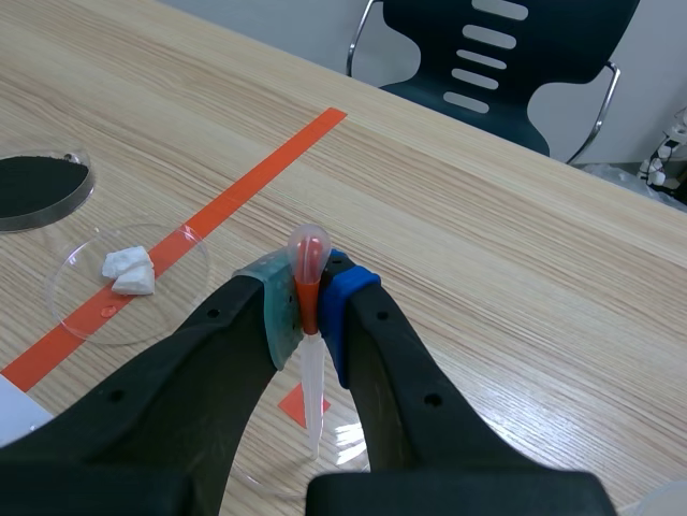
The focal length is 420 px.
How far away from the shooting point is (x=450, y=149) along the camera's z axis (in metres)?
0.377

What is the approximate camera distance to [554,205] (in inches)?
13.63

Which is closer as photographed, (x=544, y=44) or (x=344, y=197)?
(x=344, y=197)

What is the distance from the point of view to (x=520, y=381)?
0.807ft

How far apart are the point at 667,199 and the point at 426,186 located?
132.9 centimetres

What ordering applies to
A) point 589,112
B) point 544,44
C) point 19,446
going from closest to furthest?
1. point 19,446
2. point 544,44
3. point 589,112

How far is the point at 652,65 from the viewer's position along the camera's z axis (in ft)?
3.852

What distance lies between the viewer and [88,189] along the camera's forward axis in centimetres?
29.8

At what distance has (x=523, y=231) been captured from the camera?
32.4cm

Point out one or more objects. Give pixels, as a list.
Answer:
- clear pipette (312, 381)

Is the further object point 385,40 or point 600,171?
point 600,171

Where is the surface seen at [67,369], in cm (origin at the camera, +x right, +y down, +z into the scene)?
(-15.0, 6.0, 22.0)

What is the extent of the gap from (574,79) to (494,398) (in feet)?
2.557

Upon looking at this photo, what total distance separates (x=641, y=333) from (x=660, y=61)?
4.169 feet

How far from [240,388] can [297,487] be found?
0.132m

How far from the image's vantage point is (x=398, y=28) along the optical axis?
34.27 inches

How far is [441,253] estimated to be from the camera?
30.1 cm

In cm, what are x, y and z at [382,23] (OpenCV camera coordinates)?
(7.3, -52.0, 93.2)
